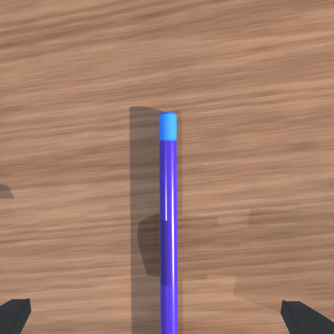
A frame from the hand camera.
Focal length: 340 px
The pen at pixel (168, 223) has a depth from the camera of 16.8 centimeters.
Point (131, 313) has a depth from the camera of 18.0 centimeters.
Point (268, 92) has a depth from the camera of 17.0 centimeters.
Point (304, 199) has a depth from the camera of 17.0 centimeters.
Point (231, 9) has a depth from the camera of 17.1 centimeters.
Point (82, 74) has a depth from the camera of 17.9 centimeters.
